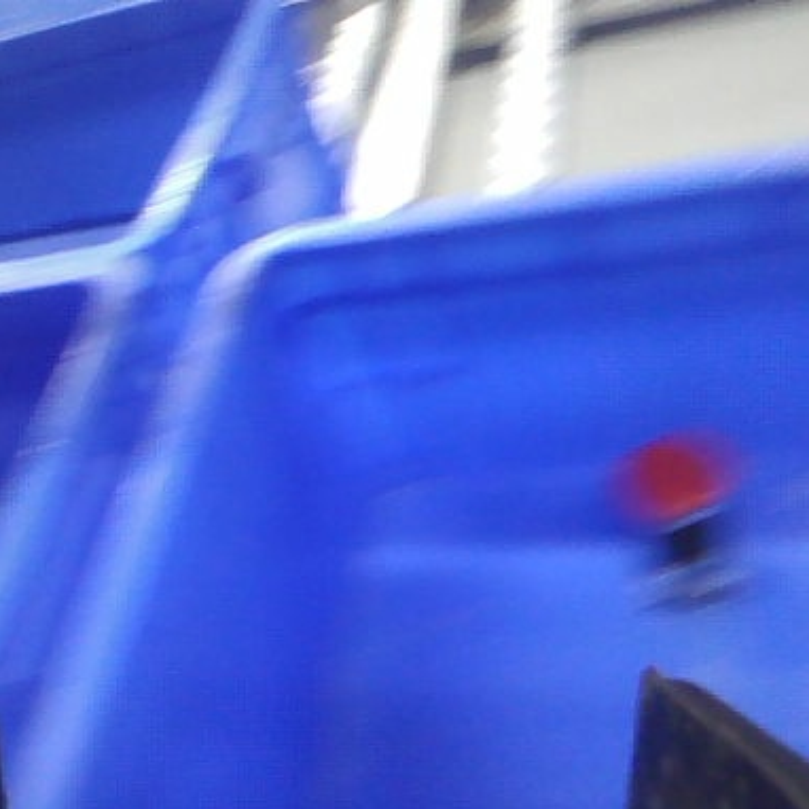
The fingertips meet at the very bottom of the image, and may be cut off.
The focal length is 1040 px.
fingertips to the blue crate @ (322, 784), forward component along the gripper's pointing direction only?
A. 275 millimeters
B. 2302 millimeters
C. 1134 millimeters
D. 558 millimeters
A
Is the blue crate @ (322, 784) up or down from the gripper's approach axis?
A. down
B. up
A
